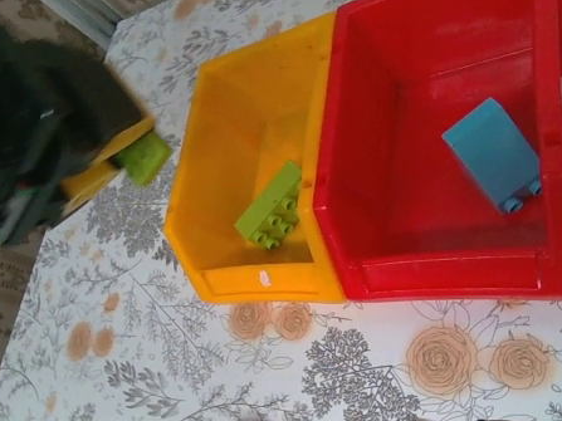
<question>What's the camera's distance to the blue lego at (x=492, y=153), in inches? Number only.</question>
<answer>10.3</answer>
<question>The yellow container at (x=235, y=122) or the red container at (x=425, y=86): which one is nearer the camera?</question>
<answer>red container</answer>
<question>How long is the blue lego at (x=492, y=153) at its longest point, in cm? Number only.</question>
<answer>5.8</answer>
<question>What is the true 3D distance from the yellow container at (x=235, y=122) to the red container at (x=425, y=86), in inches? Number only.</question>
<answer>5.7</answer>
